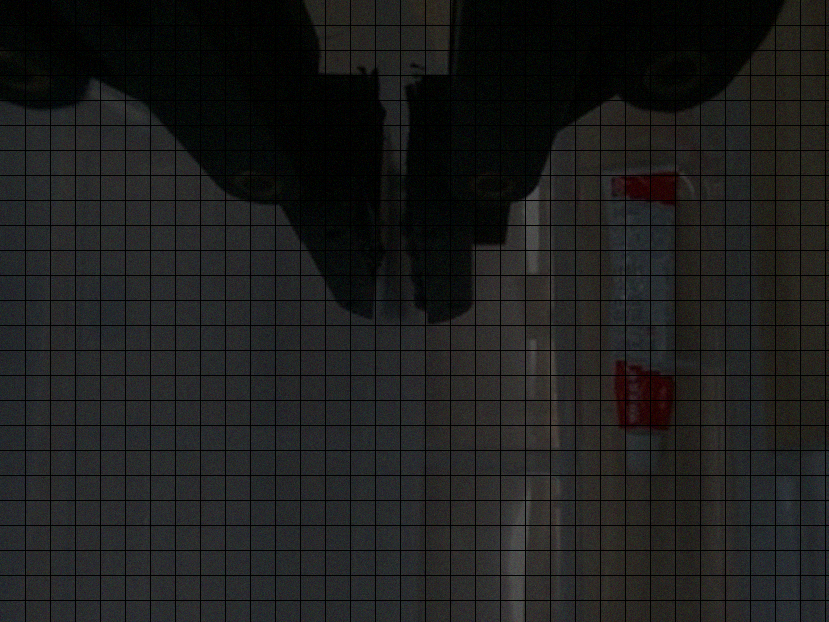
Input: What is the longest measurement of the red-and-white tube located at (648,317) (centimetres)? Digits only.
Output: 11.7
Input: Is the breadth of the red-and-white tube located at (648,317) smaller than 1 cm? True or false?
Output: false
